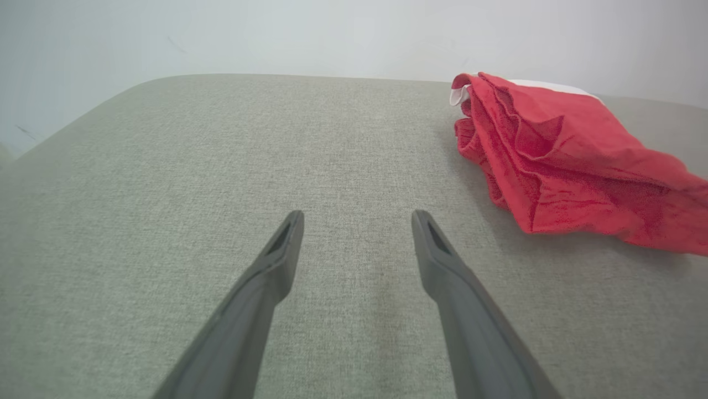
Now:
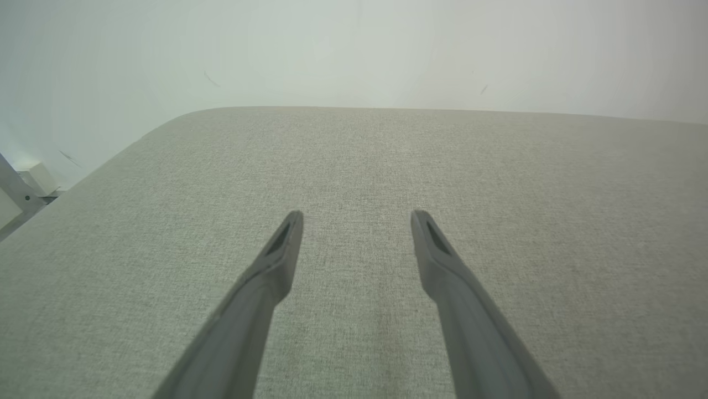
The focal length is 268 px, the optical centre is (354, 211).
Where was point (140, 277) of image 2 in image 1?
[86, 246]
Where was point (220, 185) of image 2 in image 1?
[178, 150]
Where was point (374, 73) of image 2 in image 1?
[352, 42]
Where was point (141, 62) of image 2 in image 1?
[99, 25]
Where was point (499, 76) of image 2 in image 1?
[480, 49]
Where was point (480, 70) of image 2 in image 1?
[461, 42]
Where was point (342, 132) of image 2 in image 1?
[314, 99]
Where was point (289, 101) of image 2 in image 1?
[261, 70]
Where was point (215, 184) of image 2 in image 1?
[174, 149]
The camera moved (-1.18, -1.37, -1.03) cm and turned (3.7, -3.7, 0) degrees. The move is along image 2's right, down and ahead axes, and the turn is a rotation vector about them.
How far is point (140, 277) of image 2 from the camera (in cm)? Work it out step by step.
Match in image 1: (86, 246)
Lens distortion: too large to triangulate
Estimated depth ≈ 19.0 cm
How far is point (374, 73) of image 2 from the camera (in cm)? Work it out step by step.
Match in image 1: (352, 42)
Lens distortion: small
Corrected for the turn = (352, 42) rotated by (-3.7, 3.7, 0) degrees = (369, 65)
Disparity in y = 65 − 73 = -8 px, too small to triangulate
Estimated depth ≈ 57.0 cm
